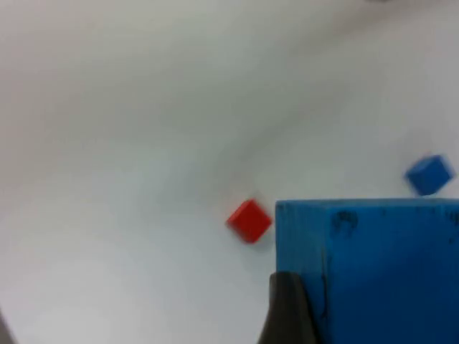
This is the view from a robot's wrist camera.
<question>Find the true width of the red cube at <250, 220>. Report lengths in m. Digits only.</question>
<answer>0.03</answer>
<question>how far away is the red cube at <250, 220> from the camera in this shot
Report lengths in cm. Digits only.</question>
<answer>39</answer>
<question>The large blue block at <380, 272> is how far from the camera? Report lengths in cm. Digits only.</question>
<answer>9</answer>
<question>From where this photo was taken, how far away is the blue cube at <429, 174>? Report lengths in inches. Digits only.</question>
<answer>17</answer>
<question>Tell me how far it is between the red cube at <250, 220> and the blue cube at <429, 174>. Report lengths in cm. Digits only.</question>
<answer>19</answer>
